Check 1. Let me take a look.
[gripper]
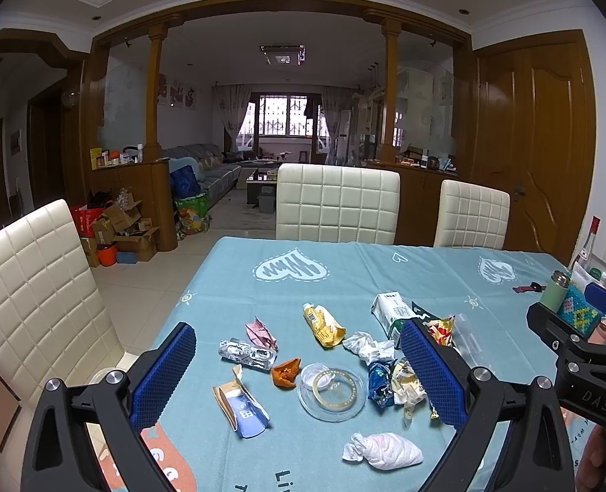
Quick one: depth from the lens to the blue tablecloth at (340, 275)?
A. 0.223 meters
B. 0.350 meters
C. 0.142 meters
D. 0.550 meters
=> D. 0.550 meters
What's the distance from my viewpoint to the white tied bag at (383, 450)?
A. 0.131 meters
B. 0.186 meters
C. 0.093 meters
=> B. 0.186 meters
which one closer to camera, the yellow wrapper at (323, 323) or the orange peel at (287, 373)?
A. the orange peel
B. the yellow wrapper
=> A. the orange peel
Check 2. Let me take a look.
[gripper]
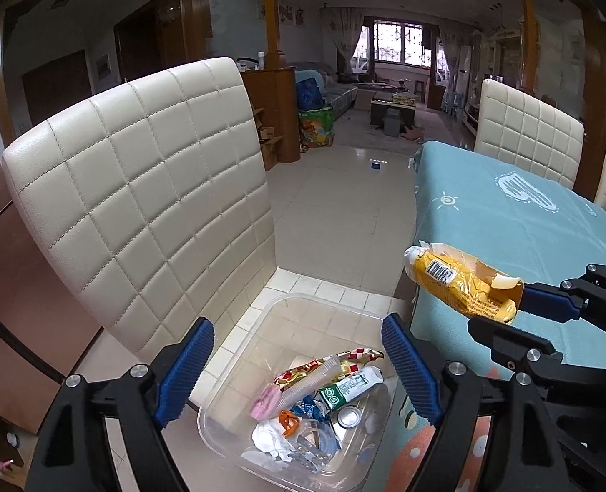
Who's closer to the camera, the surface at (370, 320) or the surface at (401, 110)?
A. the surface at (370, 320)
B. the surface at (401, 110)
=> A. the surface at (370, 320)
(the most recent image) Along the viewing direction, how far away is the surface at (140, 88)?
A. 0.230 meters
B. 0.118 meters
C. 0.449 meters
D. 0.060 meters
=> A. 0.230 meters
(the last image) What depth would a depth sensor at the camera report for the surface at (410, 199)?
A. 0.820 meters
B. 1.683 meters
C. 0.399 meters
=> B. 1.683 meters
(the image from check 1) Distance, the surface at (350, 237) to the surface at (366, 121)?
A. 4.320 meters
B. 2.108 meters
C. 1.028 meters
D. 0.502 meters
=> A. 4.320 meters
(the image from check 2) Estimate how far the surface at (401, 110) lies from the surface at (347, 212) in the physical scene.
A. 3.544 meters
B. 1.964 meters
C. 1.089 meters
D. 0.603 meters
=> B. 1.964 meters
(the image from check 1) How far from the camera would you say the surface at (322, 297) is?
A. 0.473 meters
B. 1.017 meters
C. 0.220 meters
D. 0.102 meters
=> A. 0.473 meters
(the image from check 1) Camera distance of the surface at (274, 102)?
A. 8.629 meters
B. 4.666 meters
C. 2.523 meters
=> B. 4.666 meters
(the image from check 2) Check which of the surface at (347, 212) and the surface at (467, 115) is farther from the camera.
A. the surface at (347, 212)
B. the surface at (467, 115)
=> B. the surface at (467, 115)
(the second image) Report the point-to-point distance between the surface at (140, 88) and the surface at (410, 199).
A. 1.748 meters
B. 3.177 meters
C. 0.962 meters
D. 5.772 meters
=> A. 1.748 meters
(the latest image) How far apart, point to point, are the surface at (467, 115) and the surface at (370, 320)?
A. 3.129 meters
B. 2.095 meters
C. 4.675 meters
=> C. 4.675 meters
